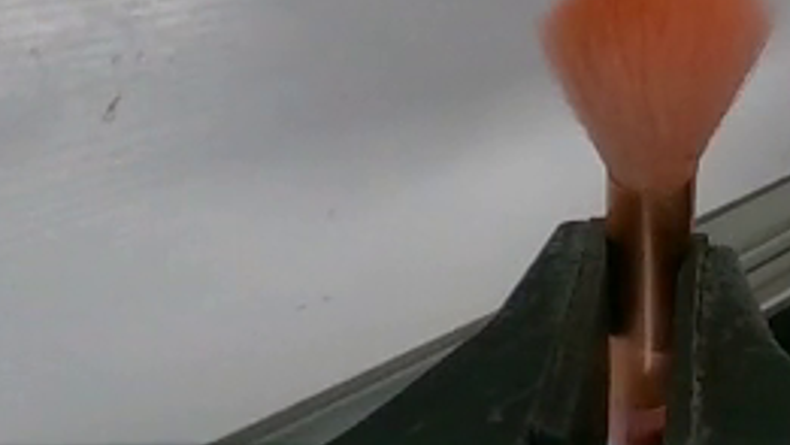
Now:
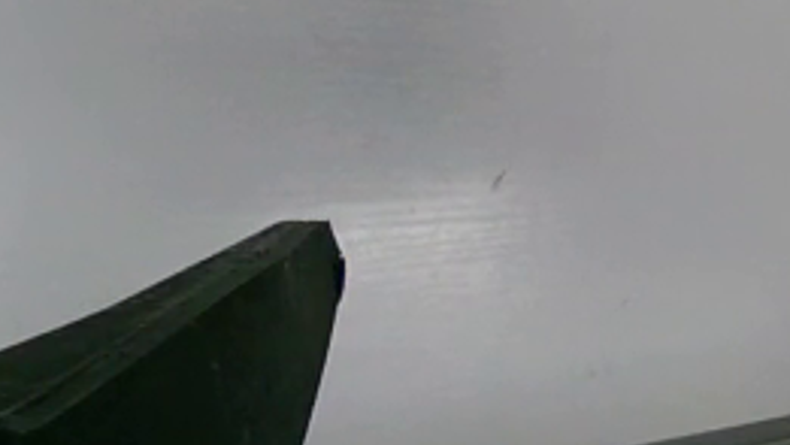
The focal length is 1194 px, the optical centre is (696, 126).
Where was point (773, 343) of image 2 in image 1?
[532, 211]
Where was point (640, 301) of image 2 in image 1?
[352, 210]
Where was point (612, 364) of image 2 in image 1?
[328, 290]
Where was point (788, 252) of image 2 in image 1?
[540, 106]
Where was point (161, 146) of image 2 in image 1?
out of view
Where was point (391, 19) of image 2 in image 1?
out of view
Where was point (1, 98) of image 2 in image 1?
out of view
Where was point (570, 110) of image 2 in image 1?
out of view
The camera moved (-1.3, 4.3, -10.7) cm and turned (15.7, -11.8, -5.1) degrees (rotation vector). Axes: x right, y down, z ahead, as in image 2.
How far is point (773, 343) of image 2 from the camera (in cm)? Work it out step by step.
Same point in image 1: (532, 211)
Lens distortion: small
With the camera's turn undone = (532, 211) rotated by (-15.7, 11.8, 5.1) degrees = (755, 549)
Disparity in y = 549 - 343 = 206 px
Pixels from centre = 549 - 126 = 423 px
Depth = (focal length × move down - pixels from centre × move ahead) / disparity = (1194 × 4.3 - 423 × (-10.7)) / 206 = (5134.2 - (-4526.1)) / 206 = 9660.3 / 206 = 46.9 cm
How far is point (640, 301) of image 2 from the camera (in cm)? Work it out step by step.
Same point in image 1: (352, 210)
Lens distortion: small
With the camera's turn undone = (352, 210) rotated by (-15.7, 11.8, 5.1) degrees = (576, 523)
Disparity in y = 523 - 301 = 222 px
Pixels from centre = 523 - 126 = 397 px
Depth = (focal length × move down - pixels from centre × move ahead) / disparity = (1194 × 4.3 - 397 × (-10.7)) / 222 = (5134.2 - (-4247.9)) / 222 = 9382.1 / 222 = 42.3 cm
